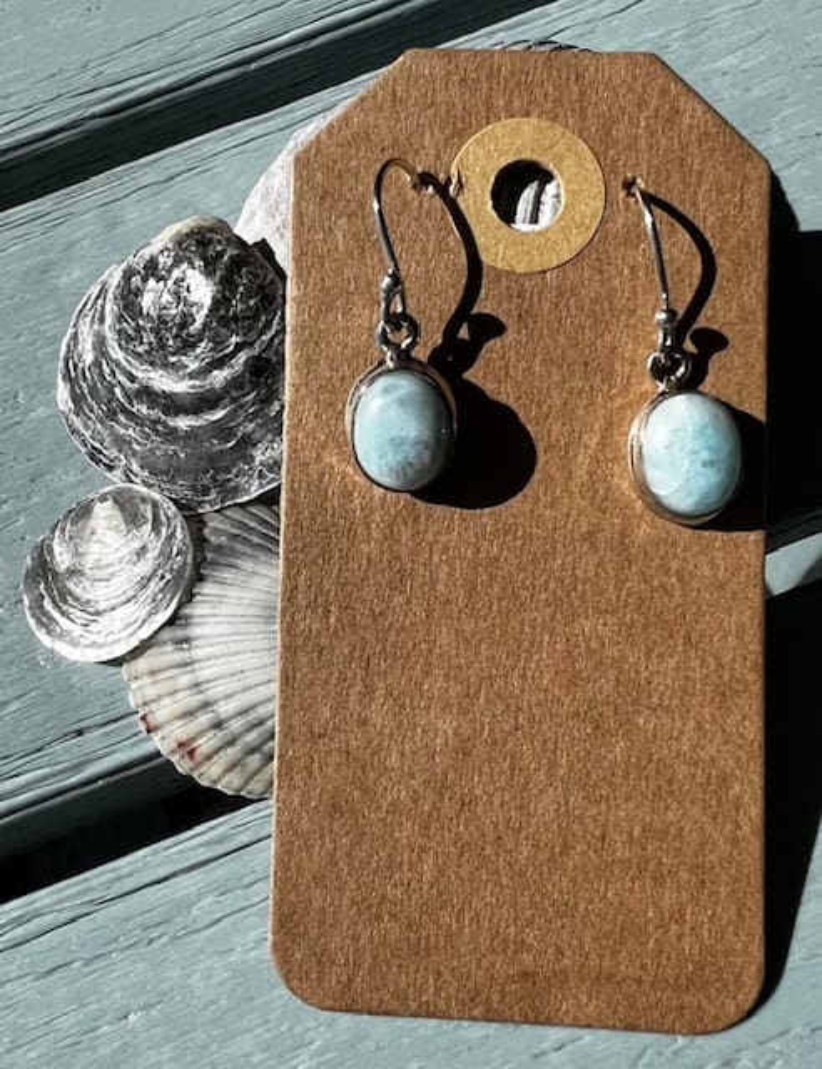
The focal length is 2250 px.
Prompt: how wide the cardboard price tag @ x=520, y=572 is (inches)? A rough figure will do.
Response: About 2 in across.

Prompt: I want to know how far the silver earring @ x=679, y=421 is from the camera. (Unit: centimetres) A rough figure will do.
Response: It's roughly 21 cm from the lens.

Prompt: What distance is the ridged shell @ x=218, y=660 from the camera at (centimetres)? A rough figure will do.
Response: It's 24 cm away.

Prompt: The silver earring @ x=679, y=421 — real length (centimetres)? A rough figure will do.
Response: close to 3 cm

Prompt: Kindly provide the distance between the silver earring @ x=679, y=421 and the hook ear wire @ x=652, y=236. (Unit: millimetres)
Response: Estimated: 19 mm.

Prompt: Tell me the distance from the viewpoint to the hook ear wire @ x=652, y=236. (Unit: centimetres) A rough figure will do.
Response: 22 cm.

